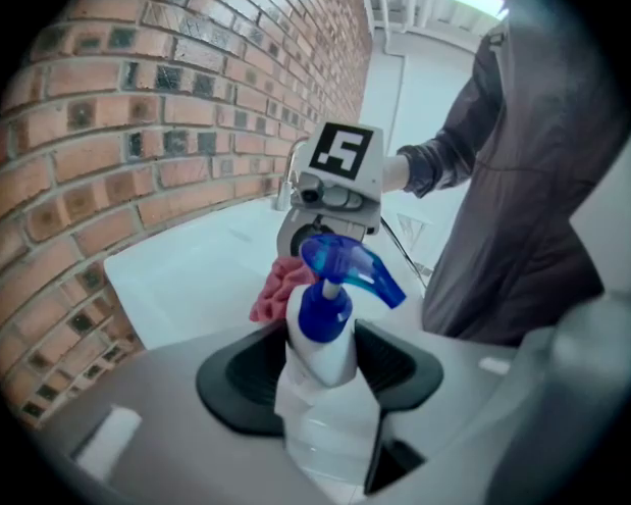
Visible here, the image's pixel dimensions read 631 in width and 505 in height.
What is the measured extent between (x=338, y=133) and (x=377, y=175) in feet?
0.189

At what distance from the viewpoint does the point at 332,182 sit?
0.135 metres

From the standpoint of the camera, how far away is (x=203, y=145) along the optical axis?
0.806ft

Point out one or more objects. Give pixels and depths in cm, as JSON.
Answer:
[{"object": "dispenser", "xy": [323, 312], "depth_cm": 7.8}]

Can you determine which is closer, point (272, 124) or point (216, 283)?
point (216, 283)

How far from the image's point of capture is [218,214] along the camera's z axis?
354 mm

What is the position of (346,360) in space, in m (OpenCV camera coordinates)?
(0.019, 0.067, 0.084)

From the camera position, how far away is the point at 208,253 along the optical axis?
0.275m

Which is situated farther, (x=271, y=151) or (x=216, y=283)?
(x=271, y=151)

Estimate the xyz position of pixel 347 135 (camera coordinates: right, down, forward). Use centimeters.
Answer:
(2.9, -10.9, 12.0)

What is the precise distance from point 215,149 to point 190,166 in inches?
2.98

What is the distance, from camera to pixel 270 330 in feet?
0.255

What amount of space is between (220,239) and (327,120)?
12.36 inches

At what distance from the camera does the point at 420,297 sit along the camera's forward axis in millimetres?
275

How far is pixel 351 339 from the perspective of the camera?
8.9 cm

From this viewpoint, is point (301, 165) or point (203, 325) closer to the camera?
point (301, 165)

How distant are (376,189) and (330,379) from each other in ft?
0.471

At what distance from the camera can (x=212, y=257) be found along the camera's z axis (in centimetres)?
27.3
